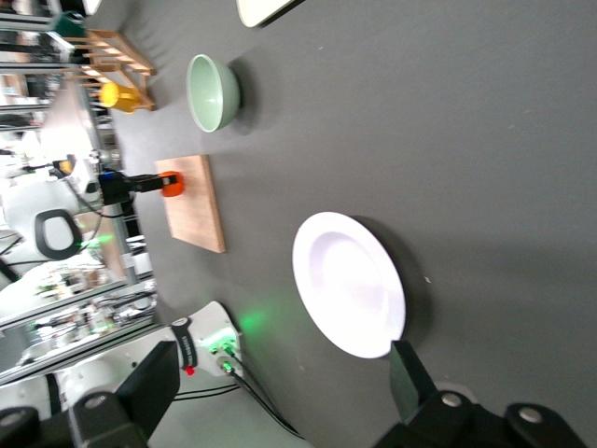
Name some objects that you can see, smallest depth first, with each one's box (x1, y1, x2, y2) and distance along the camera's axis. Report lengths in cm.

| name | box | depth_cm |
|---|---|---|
| white plate | [293, 212, 406, 358] | 54.8 |
| green bowl | [187, 54, 240, 133] | 69.0 |
| wooden cutting board | [156, 155, 226, 253] | 95.2 |
| yellow mug | [100, 82, 141, 114] | 96.5 |
| wooden dish rack | [63, 29, 156, 110] | 107.6 |

